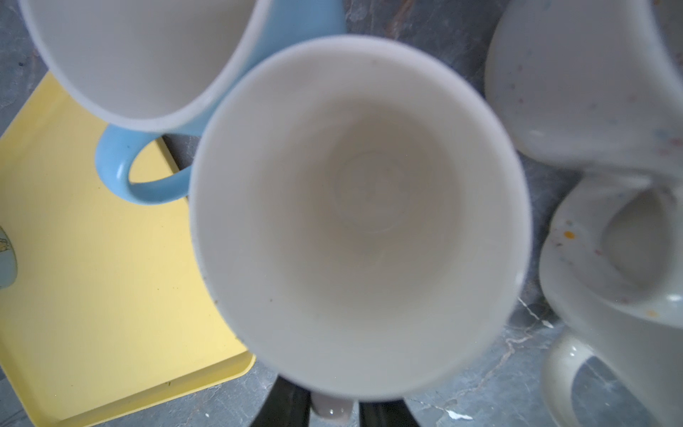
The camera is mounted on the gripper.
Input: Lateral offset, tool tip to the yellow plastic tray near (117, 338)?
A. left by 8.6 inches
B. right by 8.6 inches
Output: A
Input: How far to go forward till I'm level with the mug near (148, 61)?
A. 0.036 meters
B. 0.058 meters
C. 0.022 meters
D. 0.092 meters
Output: A
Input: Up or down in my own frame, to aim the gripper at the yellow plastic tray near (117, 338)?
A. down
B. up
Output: A
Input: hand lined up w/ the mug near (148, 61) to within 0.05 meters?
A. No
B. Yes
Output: A
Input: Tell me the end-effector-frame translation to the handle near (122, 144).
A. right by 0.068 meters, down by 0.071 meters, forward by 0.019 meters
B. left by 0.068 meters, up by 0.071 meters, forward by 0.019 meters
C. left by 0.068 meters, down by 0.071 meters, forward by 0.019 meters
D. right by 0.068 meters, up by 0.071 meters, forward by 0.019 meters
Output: B
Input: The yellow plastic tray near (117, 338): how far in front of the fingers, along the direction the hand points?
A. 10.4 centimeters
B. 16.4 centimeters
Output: A
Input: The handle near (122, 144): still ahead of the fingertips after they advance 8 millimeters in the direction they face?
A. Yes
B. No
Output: A
